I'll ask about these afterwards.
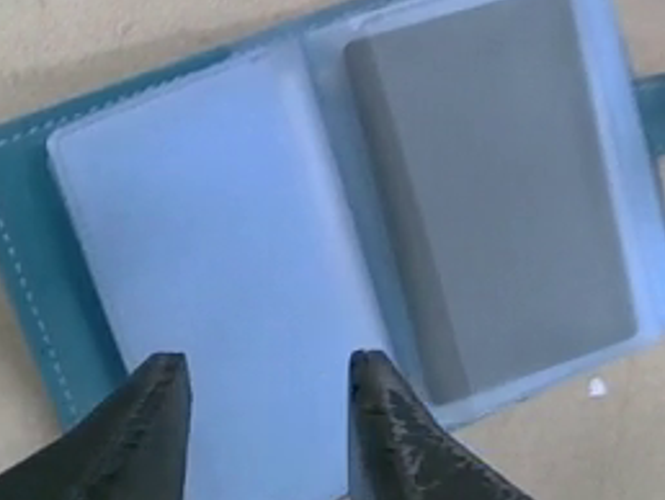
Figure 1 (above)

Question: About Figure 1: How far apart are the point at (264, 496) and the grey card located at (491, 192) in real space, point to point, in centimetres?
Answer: My estimate is 8.3 cm.

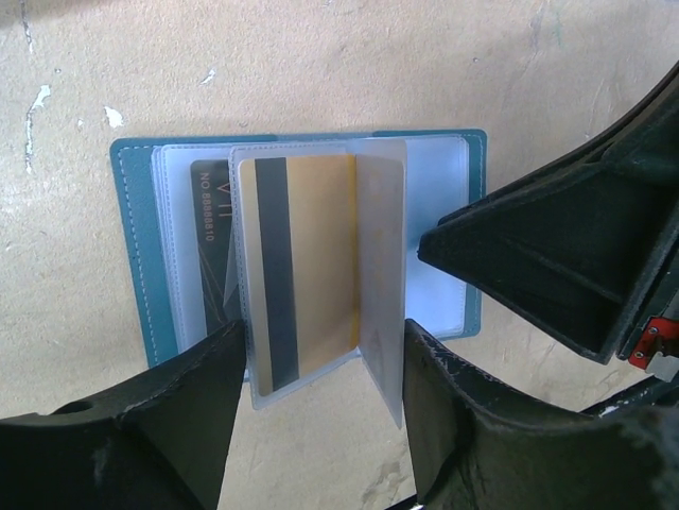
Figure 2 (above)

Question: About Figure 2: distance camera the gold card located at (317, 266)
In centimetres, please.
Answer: The depth is 16.2 cm.

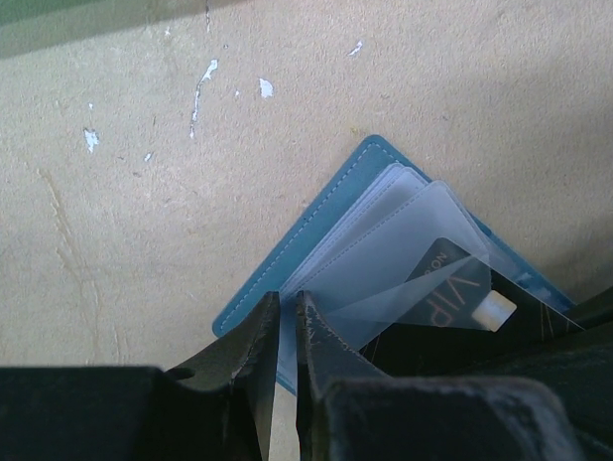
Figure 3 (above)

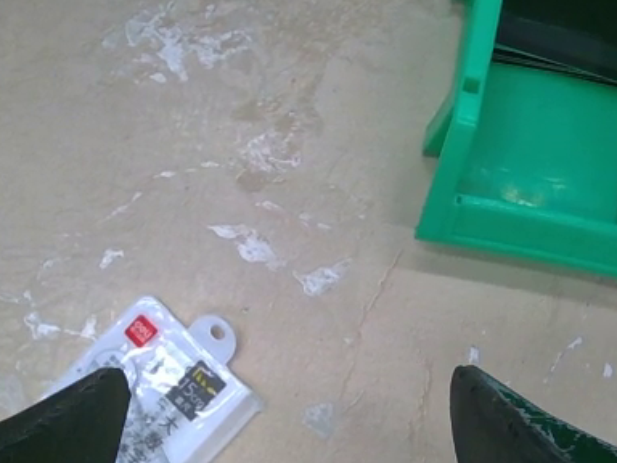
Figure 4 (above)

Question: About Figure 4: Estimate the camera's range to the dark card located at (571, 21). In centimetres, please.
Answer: I'd estimate 33.7 cm.

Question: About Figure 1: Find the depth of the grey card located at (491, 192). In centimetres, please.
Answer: About 22.8 cm from the camera.

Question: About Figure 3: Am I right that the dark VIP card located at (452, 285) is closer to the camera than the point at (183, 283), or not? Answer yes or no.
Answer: Yes.

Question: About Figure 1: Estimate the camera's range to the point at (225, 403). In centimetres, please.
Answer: The point at (225, 403) sits about 20.9 cm away.

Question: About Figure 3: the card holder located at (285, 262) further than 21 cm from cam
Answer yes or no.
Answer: No.

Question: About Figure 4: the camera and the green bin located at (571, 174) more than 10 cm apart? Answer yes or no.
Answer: Yes.

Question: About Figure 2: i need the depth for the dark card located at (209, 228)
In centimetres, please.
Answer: About 16.5 cm from the camera.

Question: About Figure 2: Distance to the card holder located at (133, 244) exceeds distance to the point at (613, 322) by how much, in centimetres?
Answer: By about 2.8 cm.

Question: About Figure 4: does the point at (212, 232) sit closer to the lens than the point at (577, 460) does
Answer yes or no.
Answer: No.

